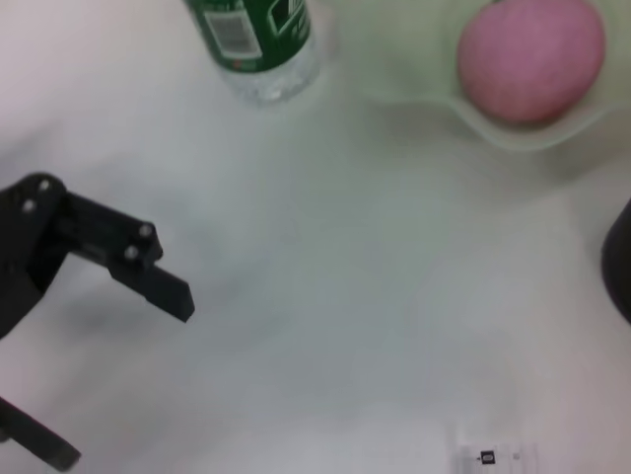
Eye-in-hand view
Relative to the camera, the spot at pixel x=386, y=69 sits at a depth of 30 cm.
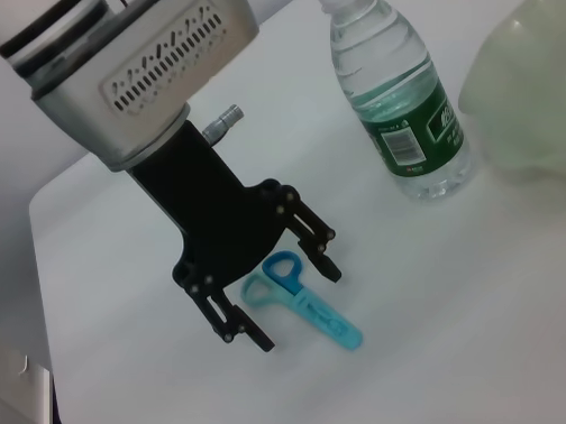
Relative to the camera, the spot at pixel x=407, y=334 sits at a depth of 42 cm.
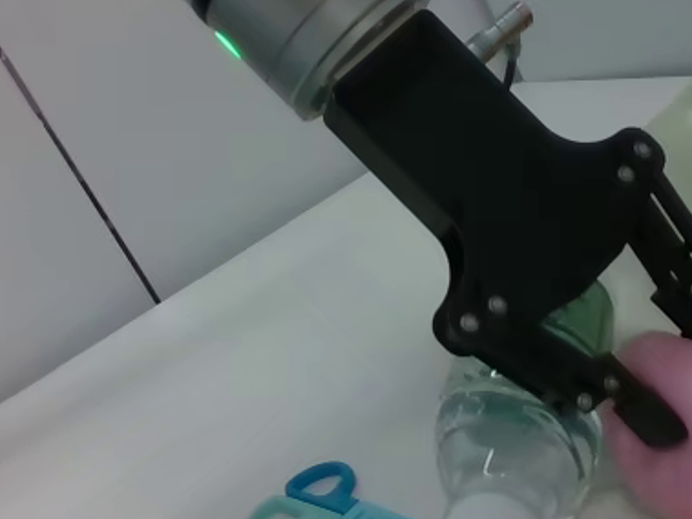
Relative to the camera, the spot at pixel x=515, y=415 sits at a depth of 36 cm.
